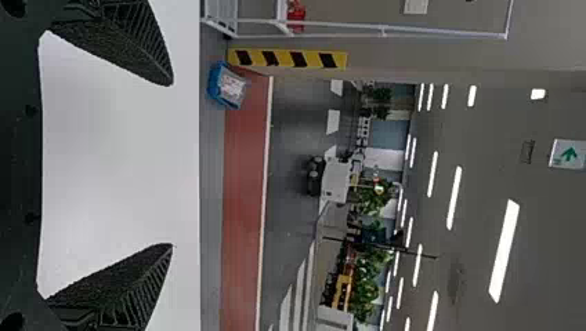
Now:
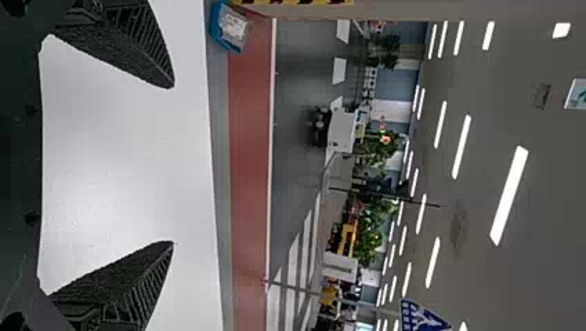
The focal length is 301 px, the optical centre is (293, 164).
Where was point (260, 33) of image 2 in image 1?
[257, 91]
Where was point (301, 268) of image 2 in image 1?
[294, 322]
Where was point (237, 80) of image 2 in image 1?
[232, 134]
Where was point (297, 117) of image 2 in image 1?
[291, 167]
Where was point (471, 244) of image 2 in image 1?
[471, 300]
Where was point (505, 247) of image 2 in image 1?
[504, 305]
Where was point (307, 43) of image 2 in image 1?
[302, 97]
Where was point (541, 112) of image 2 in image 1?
[528, 168]
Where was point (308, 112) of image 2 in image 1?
[302, 161]
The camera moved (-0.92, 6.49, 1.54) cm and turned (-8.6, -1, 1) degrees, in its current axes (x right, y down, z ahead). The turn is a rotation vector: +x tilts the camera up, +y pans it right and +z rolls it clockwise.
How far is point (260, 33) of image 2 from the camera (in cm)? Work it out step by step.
Match in image 1: (257, 91)
Lens distortion: small
With the camera's turn undone = (257, 91) rotated by (8.6, 1, -1) degrees = (259, 42)
Shift in y = 42 − 33 = 9 px, too small to triangulate
Depth ≈ 251.4 cm
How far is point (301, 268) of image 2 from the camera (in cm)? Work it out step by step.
Match in image 1: (294, 322)
Lens distortion: small
With the camera's turn undone = (294, 322) rotated by (8.6, 1, -1) degrees = (301, 268)
Shift in x = 301 − 301 = 0 px, too small to triangulate
Depth ≈ 583.7 cm
